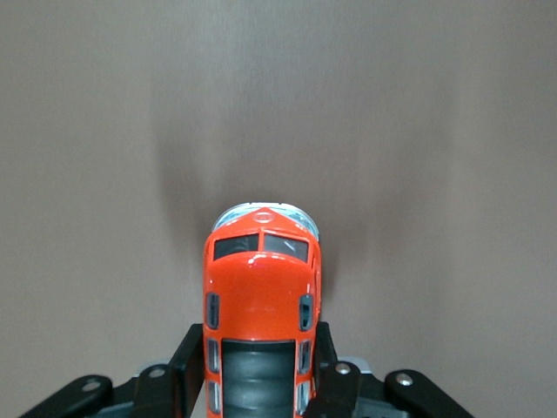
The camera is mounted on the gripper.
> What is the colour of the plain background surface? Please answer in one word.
Grey
> Tell me the distance from the camera to the surface at 278,383.
0.125 meters
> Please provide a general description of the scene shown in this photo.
A glossy orange-red toy vehicle with a dark panel on its roof is positioned between the two black jaws of a gripper at the bottom of the view. Behind it is a plain greyish-beige surface with soft shadows and faint reflections.
> For this image, determine the depth of the bus near 261,305.
0.125 meters
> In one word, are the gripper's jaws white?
Black
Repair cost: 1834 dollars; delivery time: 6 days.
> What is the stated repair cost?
The stated repair cost is 1834 dollars.
